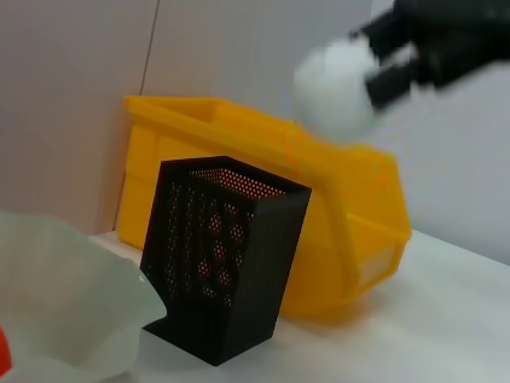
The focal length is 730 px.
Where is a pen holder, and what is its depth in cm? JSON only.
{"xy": [225, 224], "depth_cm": 43.1}
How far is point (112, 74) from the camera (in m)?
0.56
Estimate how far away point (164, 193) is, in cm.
44.6
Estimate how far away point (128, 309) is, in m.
0.40
